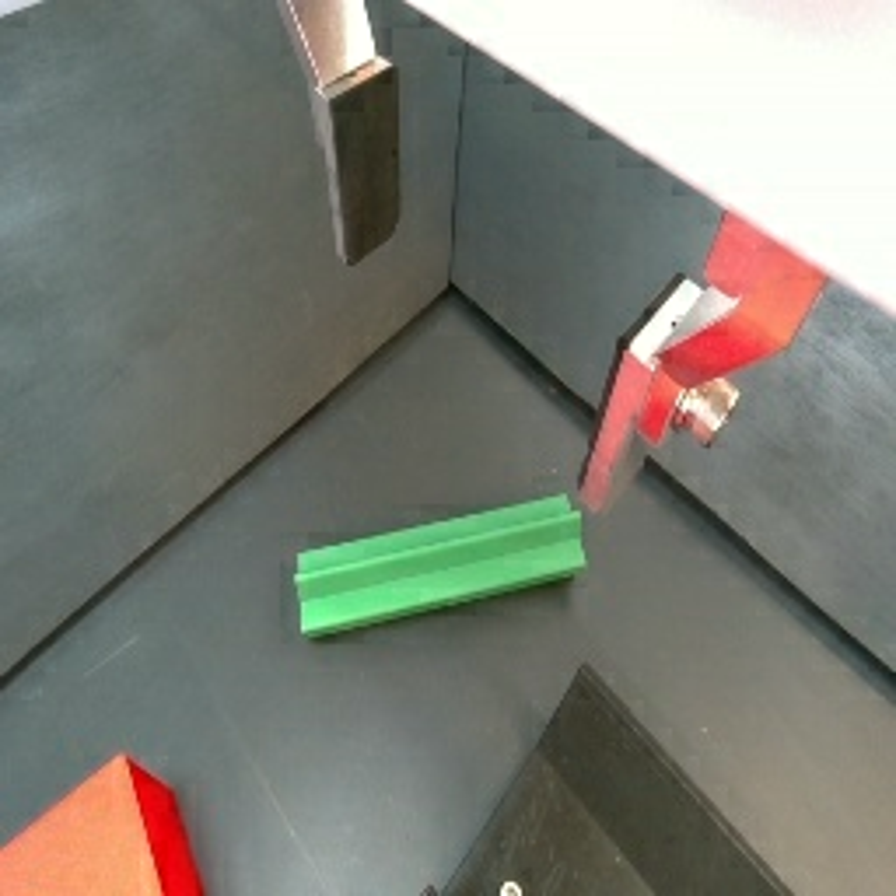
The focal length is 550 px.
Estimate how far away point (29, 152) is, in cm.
27.6
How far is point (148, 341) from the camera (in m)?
0.307
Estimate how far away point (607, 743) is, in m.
0.244
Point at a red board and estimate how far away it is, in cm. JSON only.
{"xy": [124, 831], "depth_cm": 20.8}
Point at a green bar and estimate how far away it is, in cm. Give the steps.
Location: (495, 551)
Edges: (299, 596), (579, 534)
Size in the image = √((579 - 299)² + (596 - 534)²) = 287 px
Real size ≈ 15.0 cm
Depth = focal length × real size / size in the image = 550 × 15.0 / 287 = 28.7 cm
